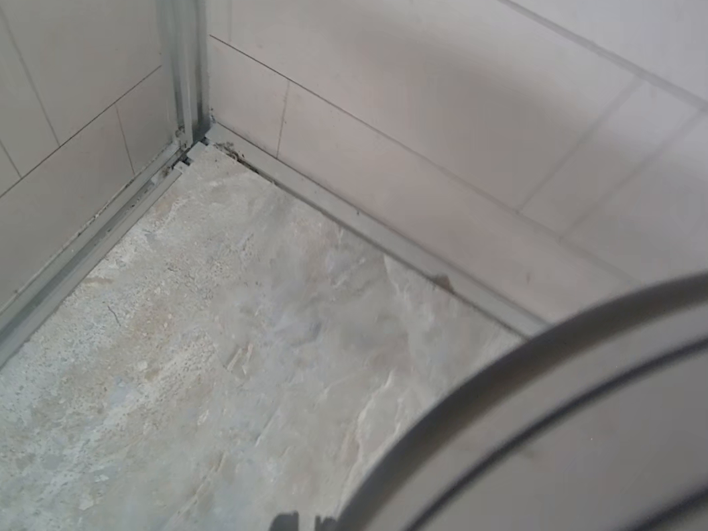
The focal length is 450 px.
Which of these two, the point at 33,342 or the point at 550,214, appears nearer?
the point at 33,342

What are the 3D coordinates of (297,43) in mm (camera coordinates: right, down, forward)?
(-47, -162, 354)

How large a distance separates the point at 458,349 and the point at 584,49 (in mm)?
216

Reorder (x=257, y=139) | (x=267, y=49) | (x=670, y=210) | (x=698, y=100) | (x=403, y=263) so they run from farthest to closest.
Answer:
(x=257, y=139) → (x=403, y=263) → (x=267, y=49) → (x=670, y=210) → (x=698, y=100)

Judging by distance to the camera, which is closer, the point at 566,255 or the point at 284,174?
the point at 566,255

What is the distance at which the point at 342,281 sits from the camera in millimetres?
387

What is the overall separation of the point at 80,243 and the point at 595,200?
41.5 cm

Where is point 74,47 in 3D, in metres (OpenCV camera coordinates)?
(-0.196, -0.142, 0.296)

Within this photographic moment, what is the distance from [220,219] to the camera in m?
0.38

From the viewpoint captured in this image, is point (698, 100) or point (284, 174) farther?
point (284, 174)

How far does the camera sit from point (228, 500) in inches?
11.38

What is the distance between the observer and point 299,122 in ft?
1.34

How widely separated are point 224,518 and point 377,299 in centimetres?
19.4

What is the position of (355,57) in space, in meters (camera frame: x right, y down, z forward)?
(-0.002, -0.143, 0.340)

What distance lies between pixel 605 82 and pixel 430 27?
107mm

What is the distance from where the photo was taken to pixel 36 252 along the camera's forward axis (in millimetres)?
351

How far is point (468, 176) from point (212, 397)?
0.828ft

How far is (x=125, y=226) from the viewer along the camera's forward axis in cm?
35.4

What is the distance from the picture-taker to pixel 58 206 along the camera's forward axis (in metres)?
0.35

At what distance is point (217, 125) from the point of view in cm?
44.7

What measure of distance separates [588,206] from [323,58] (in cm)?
22.0

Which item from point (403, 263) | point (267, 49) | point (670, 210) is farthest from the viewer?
point (403, 263)

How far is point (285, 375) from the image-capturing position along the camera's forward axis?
0.34 meters
